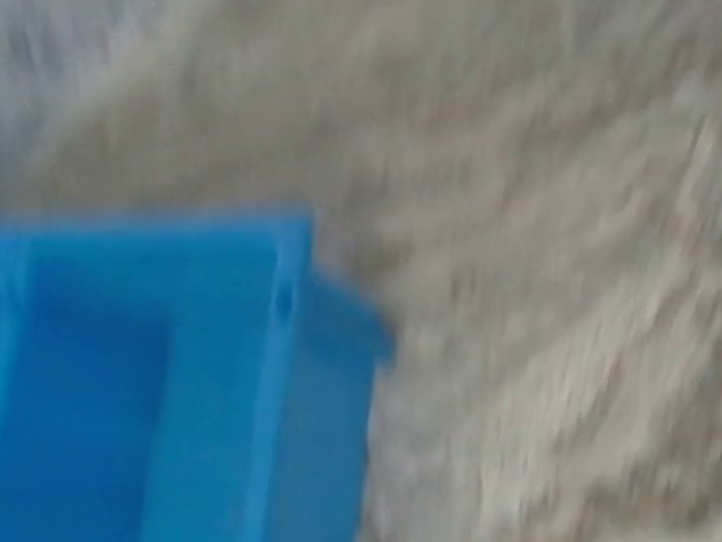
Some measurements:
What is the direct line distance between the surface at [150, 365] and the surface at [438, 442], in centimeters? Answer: 17.0 cm
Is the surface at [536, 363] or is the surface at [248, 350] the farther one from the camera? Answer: the surface at [248, 350]
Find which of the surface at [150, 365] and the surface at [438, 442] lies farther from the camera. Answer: the surface at [150, 365]
